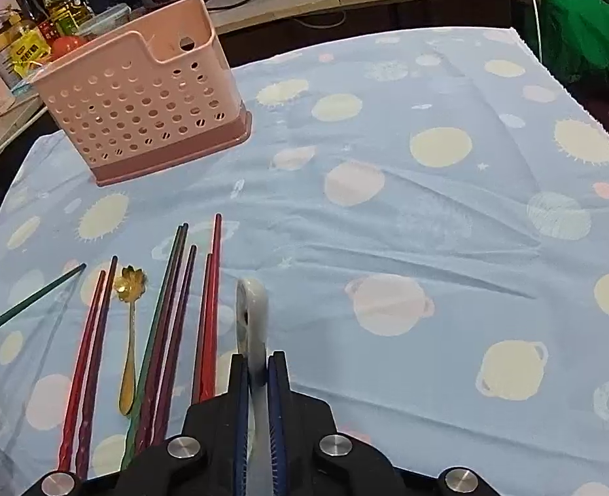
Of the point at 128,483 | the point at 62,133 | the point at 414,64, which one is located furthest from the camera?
the point at 62,133

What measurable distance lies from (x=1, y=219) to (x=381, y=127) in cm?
49.7

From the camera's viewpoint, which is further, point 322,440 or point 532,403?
point 532,403

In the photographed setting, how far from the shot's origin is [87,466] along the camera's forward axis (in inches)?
7.72

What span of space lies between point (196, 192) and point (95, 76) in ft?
0.488

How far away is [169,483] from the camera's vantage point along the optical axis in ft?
0.204

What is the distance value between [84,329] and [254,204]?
166 mm

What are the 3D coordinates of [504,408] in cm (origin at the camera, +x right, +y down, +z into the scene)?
(10.2, 7.7, 17.3)

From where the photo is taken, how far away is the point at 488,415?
0.568ft

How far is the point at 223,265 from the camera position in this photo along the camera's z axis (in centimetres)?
28.1

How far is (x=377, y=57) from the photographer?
0.451 meters

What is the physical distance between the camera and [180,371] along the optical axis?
23.1 centimetres

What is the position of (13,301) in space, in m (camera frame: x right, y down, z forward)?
(-0.281, 0.049, 0.318)

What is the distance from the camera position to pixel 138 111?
1.137 ft

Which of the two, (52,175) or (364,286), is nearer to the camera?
(364,286)

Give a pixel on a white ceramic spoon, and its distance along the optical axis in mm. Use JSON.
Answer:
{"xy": [252, 316], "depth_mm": 104}

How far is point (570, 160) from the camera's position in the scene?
270mm

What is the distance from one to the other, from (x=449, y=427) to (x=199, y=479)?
0.484 feet
